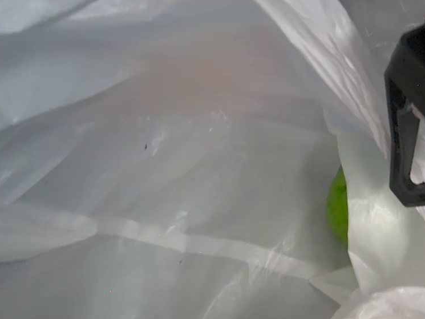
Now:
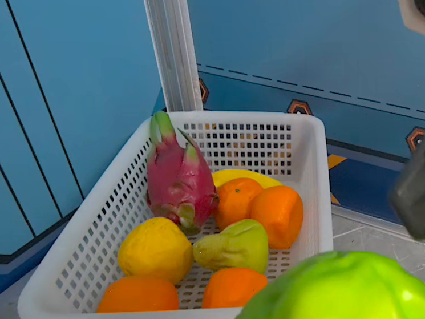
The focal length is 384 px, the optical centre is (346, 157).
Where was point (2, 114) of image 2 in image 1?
out of view
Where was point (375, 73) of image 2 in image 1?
out of view
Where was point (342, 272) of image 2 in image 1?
moved
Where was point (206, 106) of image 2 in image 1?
out of view
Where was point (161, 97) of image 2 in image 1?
out of view
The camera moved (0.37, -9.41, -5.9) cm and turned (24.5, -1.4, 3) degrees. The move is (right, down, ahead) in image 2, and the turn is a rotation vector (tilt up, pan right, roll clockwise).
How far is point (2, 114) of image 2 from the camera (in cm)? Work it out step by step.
Same point in image 1: out of view, so can't triangulate
Estimated depth ≈ 43.1 cm
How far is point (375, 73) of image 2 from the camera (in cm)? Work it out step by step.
Same point in image 1: out of view, so can't triangulate
Estimated depth ≈ 53.9 cm
